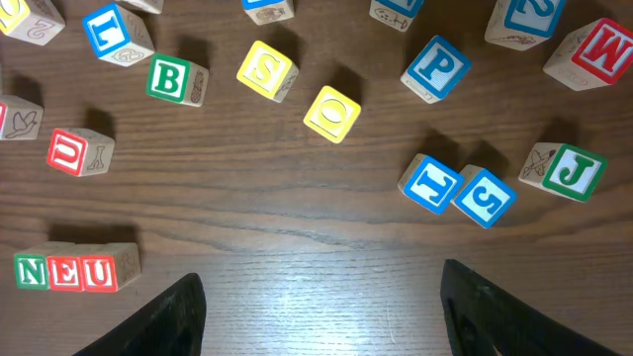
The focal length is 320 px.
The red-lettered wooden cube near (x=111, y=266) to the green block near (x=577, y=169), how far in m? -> roughly 0.338 m
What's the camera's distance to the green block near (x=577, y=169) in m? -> Estimated at 0.200 m.
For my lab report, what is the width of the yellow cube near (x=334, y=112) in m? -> 0.030 m or so.
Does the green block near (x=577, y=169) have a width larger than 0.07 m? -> no
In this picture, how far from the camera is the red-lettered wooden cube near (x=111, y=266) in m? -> 0.252 m, roughly.
